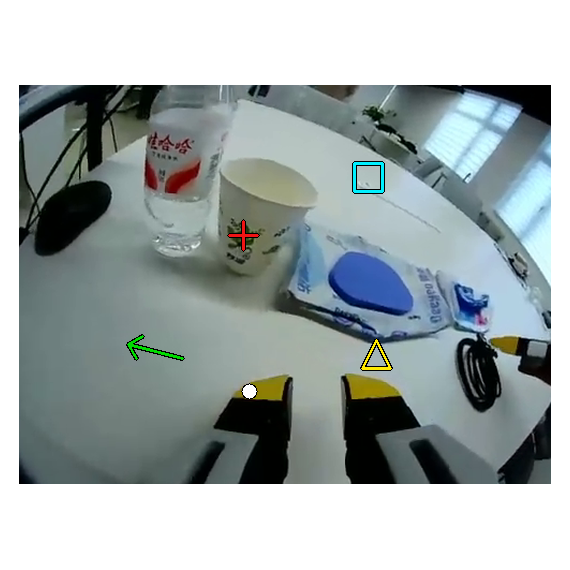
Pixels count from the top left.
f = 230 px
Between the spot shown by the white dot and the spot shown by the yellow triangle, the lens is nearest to the spot shown by the white dot.
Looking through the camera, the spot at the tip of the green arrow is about 0.124m away.
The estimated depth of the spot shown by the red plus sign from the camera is 0.155m.
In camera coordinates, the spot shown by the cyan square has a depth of 0.517m.
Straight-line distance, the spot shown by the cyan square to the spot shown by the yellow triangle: 0.497m.
